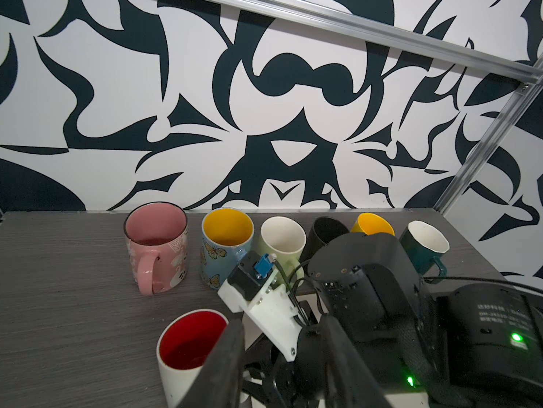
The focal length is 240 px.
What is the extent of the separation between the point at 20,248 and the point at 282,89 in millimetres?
539

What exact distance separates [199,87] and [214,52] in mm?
64

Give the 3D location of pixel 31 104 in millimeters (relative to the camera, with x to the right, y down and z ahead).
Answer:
(-397, -154, 414)

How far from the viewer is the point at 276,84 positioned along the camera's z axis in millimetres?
483

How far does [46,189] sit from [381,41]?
2.316ft

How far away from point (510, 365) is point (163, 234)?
0.43 metres

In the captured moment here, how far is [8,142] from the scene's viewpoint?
440mm

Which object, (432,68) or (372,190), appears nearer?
(432,68)

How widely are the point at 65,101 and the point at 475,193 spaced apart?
3.475 ft

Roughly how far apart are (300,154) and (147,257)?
397mm

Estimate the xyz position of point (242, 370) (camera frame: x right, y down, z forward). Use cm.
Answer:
(-1.1, 5.8, 9.4)

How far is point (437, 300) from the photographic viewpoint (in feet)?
0.64

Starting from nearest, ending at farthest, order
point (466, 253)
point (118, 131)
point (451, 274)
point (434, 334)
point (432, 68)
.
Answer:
1. point (434, 334)
2. point (118, 131)
3. point (432, 68)
4. point (451, 274)
5. point (466, 253)

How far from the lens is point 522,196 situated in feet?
2.09

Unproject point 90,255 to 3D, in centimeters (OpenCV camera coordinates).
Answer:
(-32.1, 8.4, 44.9)

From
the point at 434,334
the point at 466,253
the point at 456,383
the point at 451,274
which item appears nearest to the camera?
the point at 456,383

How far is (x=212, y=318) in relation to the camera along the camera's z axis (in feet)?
1.06

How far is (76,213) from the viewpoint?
509 mm

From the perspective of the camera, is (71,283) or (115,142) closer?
(71,283)

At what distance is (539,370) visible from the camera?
0.12m

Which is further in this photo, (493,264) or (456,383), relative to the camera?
(493,264)

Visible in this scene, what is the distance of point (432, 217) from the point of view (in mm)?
779

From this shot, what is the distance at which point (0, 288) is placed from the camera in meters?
0.38
